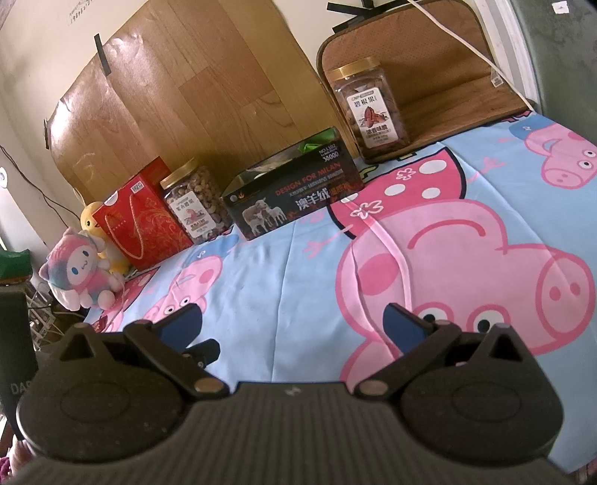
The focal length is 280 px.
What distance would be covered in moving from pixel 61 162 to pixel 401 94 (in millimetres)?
888

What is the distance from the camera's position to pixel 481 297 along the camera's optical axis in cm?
16.2

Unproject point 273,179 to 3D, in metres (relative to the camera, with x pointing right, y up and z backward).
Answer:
(-0.025, 0.082, -0.368)

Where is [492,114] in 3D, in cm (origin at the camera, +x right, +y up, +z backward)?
(32.7, 20.5, -33.0)

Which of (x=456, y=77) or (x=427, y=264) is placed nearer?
(x=427, y=264)

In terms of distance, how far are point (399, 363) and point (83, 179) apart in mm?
848

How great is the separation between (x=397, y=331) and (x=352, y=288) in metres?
0.122

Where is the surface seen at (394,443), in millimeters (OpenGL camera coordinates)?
(19, -37, -38)

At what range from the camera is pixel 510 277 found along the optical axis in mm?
156

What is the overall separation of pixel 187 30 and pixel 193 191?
1.095 feet

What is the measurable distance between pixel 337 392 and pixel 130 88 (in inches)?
26.54

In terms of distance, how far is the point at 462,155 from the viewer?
0.303 metres

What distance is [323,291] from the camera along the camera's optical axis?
0.831ft

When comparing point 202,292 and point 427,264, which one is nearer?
point 427,264

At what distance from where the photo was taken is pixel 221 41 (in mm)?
420

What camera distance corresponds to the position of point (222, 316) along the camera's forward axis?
298mm

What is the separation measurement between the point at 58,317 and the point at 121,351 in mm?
868

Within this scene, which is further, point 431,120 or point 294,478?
point 431,120

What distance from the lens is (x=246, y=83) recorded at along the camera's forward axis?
47.3cm

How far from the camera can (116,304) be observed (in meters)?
0.509

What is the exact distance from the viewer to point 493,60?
1.199ft

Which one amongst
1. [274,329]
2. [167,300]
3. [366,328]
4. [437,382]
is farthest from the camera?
[167,300]

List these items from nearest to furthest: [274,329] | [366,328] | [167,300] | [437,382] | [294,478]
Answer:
1. [294,478]
2. [437,382]
3. [366,328]
4. [274,329]
5. [167,300]
